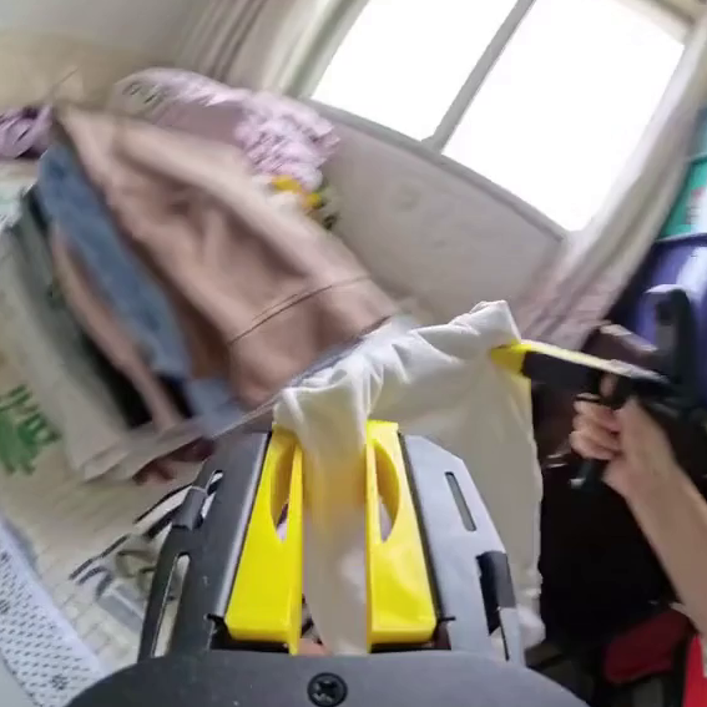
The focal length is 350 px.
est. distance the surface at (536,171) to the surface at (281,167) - 47.0 inches.
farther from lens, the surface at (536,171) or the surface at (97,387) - The surface at (536,171).
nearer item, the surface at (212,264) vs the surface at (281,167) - The surface at (212,264).
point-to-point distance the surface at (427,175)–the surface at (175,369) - 61.2 inches.
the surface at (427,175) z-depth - 59.9 inches.
